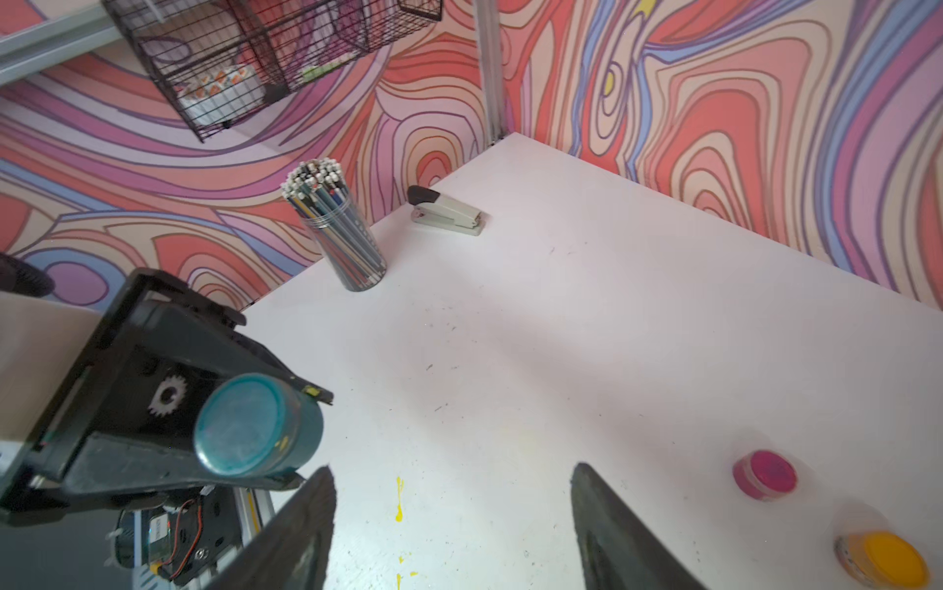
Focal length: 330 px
Which direction, right or left, must x grow across the image so that the small pink paint jar at (764, 474) gets a smaller x than the lid at (240, 421)? Return JSON. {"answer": "left"}
Suppose a pointer is wrongly resting on the lid at (240, 421) instead of the small pink paint jar at (764, 474). To fix it, should it slide left or right in the picture? Return JSON. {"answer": "right"}
